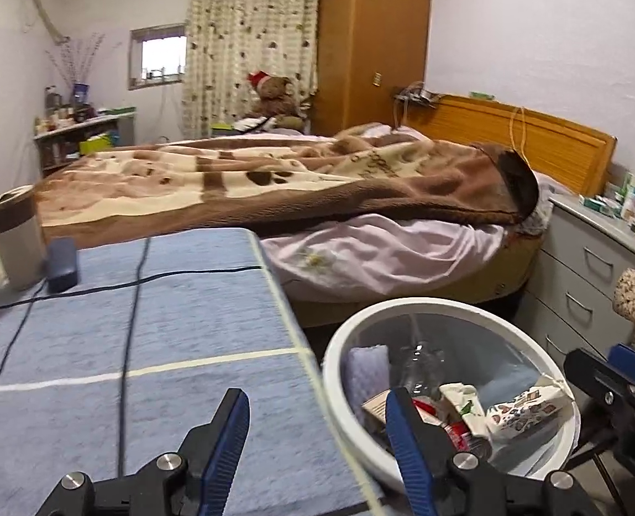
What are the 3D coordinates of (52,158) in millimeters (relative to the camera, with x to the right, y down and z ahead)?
(-1894, -805, 1833)

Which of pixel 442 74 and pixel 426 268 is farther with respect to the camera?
pixel 442 74

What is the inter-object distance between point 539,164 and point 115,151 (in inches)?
75.43

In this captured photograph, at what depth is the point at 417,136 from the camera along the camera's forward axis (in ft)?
5.349

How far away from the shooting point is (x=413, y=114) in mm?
1900

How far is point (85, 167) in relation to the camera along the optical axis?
3.935 feet

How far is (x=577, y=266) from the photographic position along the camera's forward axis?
69.4 centimetres

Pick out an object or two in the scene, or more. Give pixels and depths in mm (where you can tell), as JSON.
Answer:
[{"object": "dark case", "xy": [61, 263], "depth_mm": 369}, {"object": "bed", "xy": [324, 197], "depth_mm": 685}, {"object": "blue checked tabletop", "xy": [103, 363], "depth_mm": 253}, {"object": "cup", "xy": [14, 236]}]

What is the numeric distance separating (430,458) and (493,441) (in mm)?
240

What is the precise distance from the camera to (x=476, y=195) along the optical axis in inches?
32.66

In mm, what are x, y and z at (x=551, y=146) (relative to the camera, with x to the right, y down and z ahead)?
(904, -475, 1053)

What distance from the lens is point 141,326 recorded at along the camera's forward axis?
0.986 feet

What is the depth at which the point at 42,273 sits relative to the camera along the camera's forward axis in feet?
1.222

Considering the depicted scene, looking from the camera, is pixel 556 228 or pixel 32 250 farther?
pixel 556 228

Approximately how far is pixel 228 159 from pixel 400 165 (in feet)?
2.065

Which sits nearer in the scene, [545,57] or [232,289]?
[232,289]

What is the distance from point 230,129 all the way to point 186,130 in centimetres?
41.3

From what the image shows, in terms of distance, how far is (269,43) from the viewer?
7.513 ft
